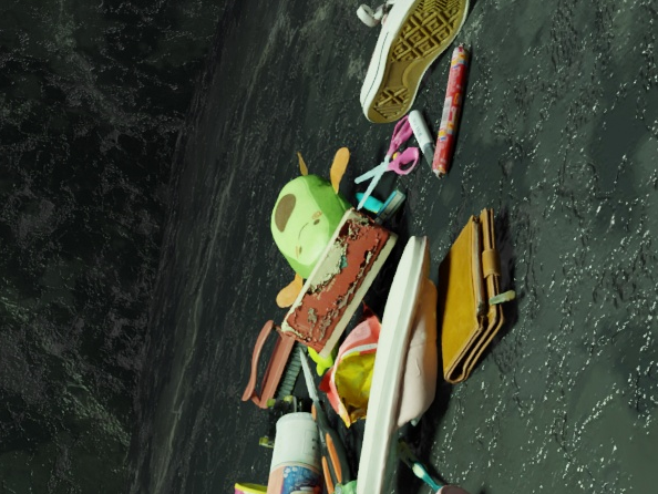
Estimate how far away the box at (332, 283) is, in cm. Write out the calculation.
Opposite edges: (375, 222), (302, 344)
True size across the line of sight ≈ 16.7 cm
Apparent size = √((375 − 302)² + (344 − 222)²) = 142 px
Focal length ≈ 1020 px
Depth = focal length × true size ÷ apparent size = 1020 × 16.7 ÷ 142 = 120.0 cm
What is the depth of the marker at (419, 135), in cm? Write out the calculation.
Opposite edges: (411, 110), (432, 155)
True size across the line of sight ≈ 5.7 cm
Apparent size = √((432 − 411)² + (155 − 110)²) = 50 px
Depth = focal length × true size ÷ apparent size = 1020 × 5.7 ÷ 50 = 116.3 cm
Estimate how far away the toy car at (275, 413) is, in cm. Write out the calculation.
Opposite edges: (258, 442), (302, 401)
True size across the line of sight ≈ 8.5 cm
Apparent size = √((302 − 258)² + (442 − 401)²) = 60 px
Depth = focal length × true size ÷ apparent size = 1020 × 8.5 ÷ 60 = 144.5 cm
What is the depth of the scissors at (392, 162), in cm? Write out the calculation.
Opposite edges: (425, 119), (358, 210)
True size across the line of sight ≈ 13.7 cm
Apparent size = √((425 − 358)² + (210 − 119)²) = 113 px
Depth = focal length × true size ÷ apparent size = 1020 × 13.7 ÷ 113 = 123.7 cm
